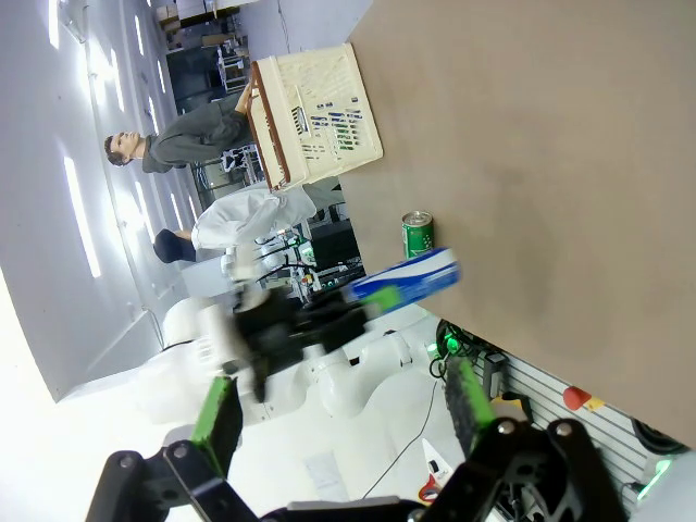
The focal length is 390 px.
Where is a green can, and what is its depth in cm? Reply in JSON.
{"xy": [417, 223], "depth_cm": 65.4}
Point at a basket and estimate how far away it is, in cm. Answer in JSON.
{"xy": [308, 109], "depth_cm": 70.7}
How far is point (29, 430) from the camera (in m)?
1.186
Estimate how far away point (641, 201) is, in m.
0.263
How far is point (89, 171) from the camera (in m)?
3.208
